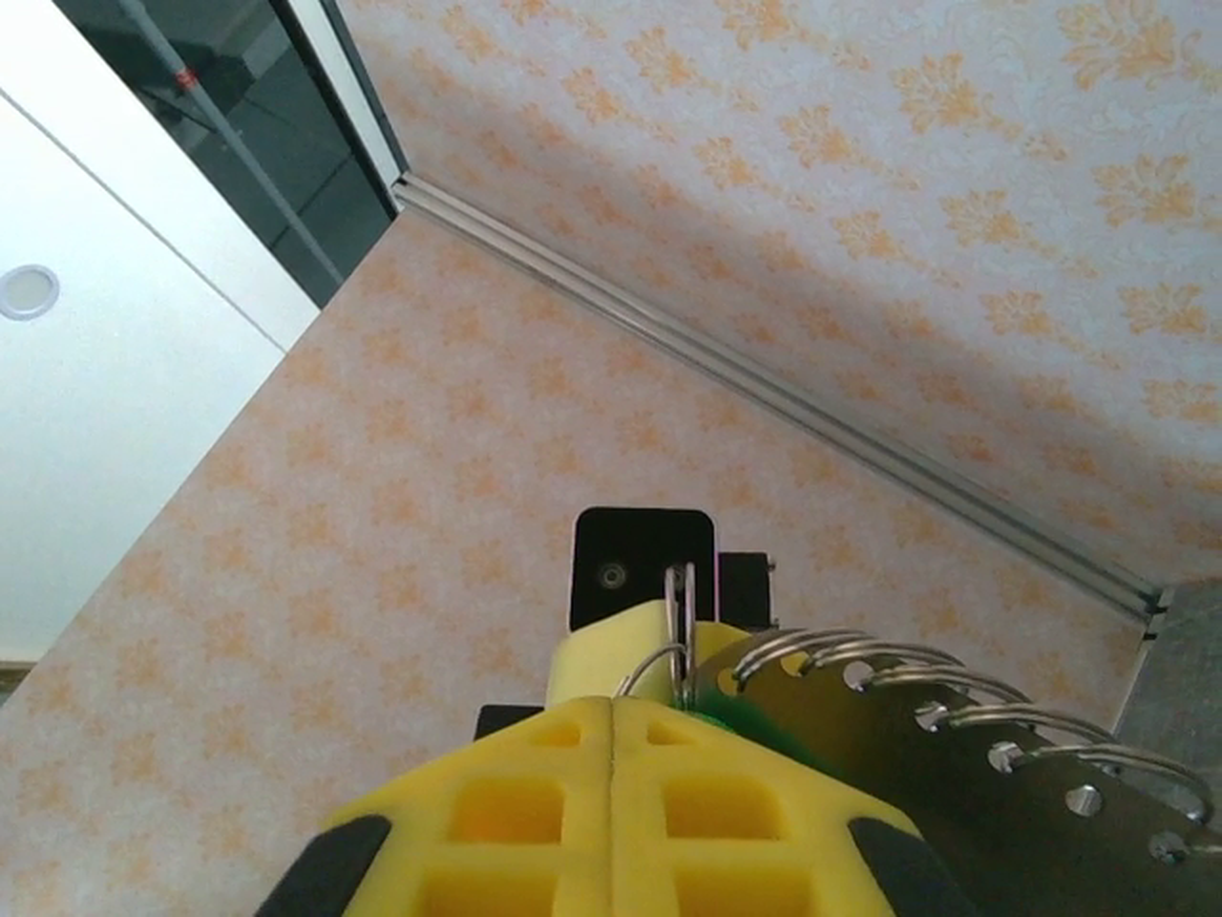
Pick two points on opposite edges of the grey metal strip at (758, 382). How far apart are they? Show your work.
Real size: about 95.2 cm
Opposite edges: (401, 180), (1152, 606)
Size in pixels = sqrt((1152 - 401)^2 + (606 - 180)^2) = 863 px
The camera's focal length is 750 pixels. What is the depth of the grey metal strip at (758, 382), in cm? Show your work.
Distance = focal length * real size / size in pixels = 750 * 95.2 / 863 = 82.7 cm
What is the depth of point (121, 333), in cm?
198.0
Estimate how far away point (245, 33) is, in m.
2.17
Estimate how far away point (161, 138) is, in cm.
179.4
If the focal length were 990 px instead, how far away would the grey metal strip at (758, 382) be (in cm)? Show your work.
Distance = focal length * real size / size in pixels = 990 * 95.2 / 863 = 109.2 cm
